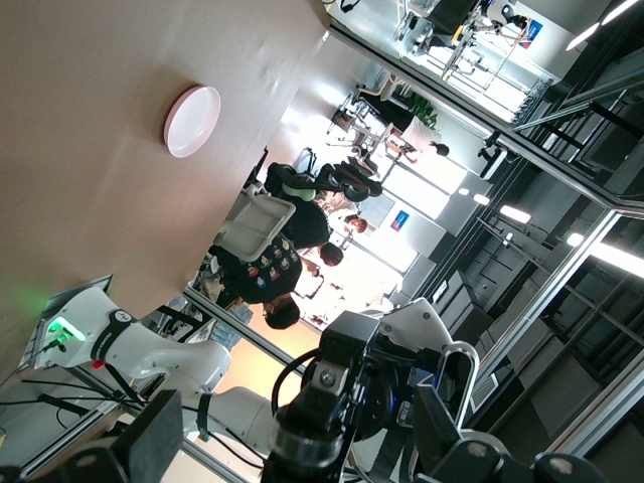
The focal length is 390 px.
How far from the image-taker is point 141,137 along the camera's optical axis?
2.632 feet

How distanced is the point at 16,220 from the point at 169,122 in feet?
1.15

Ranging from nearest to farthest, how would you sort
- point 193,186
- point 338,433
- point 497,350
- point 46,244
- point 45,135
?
point 338,433 < point 45,135 < point 46,244 < point 193,186 < point 497,350

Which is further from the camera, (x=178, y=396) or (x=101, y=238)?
(x=101, y=238)

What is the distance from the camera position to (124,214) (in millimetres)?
916

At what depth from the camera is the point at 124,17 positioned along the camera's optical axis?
0.60 m

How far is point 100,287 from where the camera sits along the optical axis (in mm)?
1011

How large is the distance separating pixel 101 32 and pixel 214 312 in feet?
3.99

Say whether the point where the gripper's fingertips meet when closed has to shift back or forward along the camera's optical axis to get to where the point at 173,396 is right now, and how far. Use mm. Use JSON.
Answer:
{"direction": "back", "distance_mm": 22}

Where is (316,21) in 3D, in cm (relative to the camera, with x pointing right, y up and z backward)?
(-2.8, 71.6, -123.7)

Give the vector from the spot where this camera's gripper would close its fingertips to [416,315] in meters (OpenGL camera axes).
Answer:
(0.093, -0.001, -0.192)

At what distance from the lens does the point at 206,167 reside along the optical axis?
3.797ft

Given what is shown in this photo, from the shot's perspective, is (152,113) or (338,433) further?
(152,113)

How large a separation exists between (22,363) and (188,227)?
0.58 metres

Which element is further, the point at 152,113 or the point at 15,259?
the point at 152,113

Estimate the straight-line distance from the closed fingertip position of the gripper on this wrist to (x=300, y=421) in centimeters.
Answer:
12.5

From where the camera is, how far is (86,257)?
0.87m

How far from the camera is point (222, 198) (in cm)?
142.7

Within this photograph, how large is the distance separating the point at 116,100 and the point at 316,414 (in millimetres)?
663

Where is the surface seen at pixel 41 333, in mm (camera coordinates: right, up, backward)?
(-643, -199, -876)

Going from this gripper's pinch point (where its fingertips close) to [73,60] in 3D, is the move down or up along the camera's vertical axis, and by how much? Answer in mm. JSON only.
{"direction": "up", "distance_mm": 334}

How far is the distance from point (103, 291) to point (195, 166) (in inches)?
16.12

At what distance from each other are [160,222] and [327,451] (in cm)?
97.6

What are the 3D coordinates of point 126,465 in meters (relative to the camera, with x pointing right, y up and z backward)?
(-0.056, -0.062, -0.109)

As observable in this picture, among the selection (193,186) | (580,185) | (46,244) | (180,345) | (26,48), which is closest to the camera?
(26,48)

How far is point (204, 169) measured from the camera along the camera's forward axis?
1.15 metres

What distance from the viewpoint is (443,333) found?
352 mm
